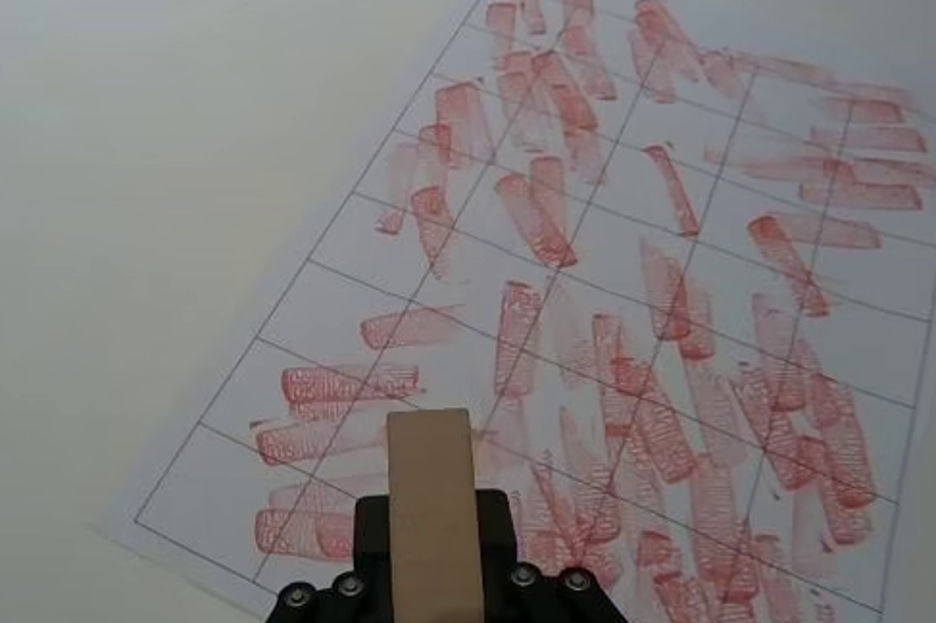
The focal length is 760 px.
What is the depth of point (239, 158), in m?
0.27
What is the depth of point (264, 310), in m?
0.24
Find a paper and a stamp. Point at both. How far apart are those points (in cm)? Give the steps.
Paper: pixel (683, 245), depth ≈ 25.4 cm
Stamp: pixel (433, 516), depth ≈ 14.5 cm
Gap in the image plane ≈ 10.8 cm
Depth gap = 25.4 - 14.5 = 10.9 cm
Straight-line distance = √(gap in the image plane² + depth gap²) = √(10.8² + 10.9²) = 15.3 cm
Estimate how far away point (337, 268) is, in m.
0.25
